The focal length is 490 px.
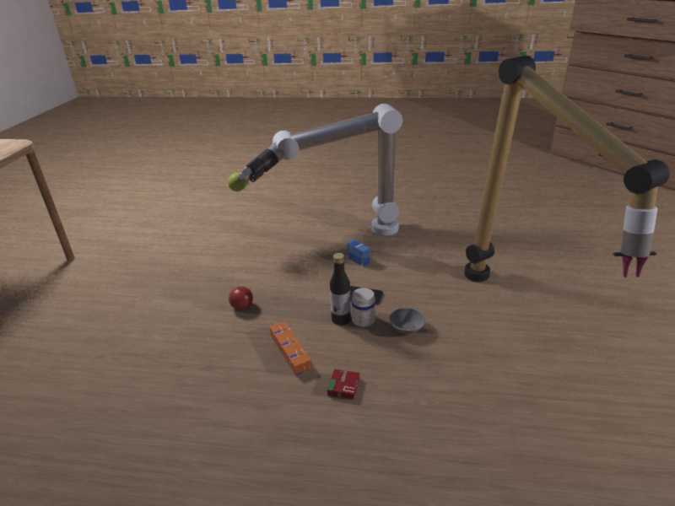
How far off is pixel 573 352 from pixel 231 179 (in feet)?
3.885

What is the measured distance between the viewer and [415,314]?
58.16 inches

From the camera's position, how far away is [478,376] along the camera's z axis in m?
1.290

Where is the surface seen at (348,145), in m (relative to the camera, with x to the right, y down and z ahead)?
(0.060, -0.616, 2.808)

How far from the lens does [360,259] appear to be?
1738 millimetres

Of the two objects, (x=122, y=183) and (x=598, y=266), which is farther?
(x=122, y=183)

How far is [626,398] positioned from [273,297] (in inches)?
40.56

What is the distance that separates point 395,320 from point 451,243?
52.6cm

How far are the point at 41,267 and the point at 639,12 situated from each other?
2.547m

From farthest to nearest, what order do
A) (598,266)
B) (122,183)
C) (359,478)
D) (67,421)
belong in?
(122,183)
(598,266)
(67,421)
(359,478)

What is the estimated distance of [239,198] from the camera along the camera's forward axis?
2261 millimetres

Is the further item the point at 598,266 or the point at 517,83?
the point at 598,266

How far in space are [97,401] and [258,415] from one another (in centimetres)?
42.7

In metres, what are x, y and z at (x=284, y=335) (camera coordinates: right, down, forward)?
(-0.151, 0.235, 1.401)

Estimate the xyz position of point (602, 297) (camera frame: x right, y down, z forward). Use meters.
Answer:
(0.839, 0.140, 1.554)

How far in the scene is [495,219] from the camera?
200.7cm

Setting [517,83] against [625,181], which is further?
[517,83]

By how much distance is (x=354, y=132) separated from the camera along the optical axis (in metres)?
1.730

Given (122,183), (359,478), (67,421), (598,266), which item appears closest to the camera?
(359,478)

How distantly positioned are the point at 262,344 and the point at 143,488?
485 millimetres

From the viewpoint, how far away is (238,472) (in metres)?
1.078

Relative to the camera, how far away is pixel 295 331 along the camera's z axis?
4.817 feet

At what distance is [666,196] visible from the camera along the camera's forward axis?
2127mm
